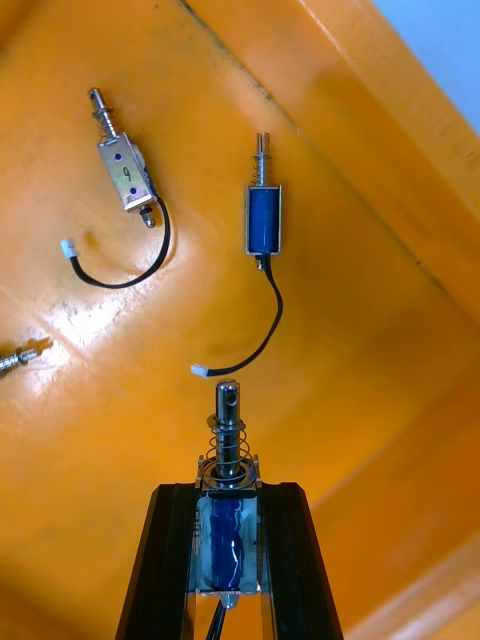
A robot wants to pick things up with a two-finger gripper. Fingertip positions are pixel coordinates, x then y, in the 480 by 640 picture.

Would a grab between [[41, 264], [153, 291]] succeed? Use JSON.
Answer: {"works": false, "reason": "slips"}

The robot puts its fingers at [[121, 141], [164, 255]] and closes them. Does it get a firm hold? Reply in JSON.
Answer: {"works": false, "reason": "too_narrow"}

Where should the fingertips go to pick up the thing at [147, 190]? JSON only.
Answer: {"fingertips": [[85, 185], [200, 213]]}

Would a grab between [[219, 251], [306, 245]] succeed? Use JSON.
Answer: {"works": true}

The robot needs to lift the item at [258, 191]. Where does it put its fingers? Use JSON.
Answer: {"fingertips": [[225, 228], [292, 249]]}

